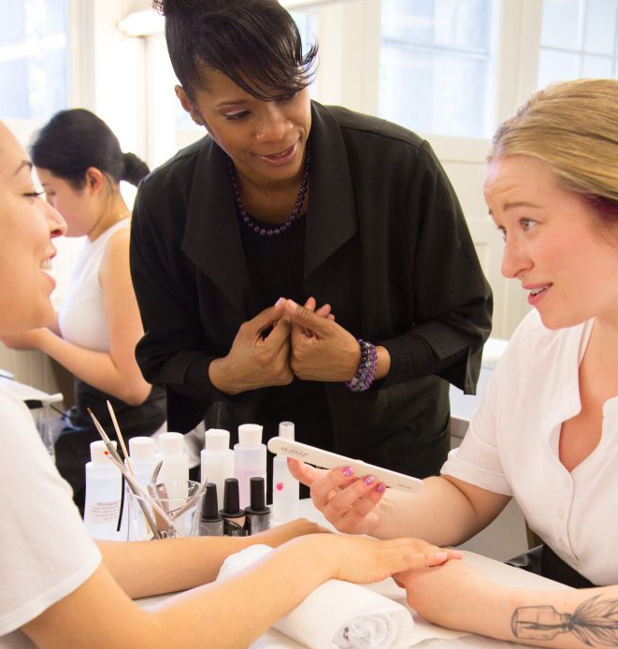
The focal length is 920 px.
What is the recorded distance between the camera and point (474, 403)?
2522 millimetres

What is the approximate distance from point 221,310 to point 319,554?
0.73 metres

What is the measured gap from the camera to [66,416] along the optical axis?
8.94ft

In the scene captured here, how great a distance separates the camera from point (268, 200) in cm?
174

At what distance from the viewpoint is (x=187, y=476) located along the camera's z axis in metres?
1.60

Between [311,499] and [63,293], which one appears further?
[63,293]

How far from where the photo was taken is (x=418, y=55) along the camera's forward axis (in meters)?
2.77

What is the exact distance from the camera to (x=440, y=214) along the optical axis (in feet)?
5.59

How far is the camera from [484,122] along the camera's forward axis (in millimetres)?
2640

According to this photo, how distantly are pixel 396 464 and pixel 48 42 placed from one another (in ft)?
9.90

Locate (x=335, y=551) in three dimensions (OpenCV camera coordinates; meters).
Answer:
(0.03, 0.29, 1.16)

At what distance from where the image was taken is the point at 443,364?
1.70 m

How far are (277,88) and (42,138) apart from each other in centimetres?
132

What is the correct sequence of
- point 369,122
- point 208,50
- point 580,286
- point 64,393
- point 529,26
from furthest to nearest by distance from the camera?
point 64,393 > point 529,26 > point 369,122 > point 208,50 > point 580,286

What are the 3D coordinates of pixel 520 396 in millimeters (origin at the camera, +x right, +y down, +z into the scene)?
(320, 108, 1382)

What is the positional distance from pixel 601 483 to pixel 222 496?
0.64 meters

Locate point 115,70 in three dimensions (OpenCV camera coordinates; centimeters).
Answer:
(-85, -111, 408)

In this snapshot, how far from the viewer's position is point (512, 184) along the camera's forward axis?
1243 mm

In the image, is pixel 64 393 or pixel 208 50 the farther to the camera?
pixel 64 393

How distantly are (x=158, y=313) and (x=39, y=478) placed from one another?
3.39 ft

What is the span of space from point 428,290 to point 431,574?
704 millimetres

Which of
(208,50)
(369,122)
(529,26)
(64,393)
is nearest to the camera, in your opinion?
(208,50)
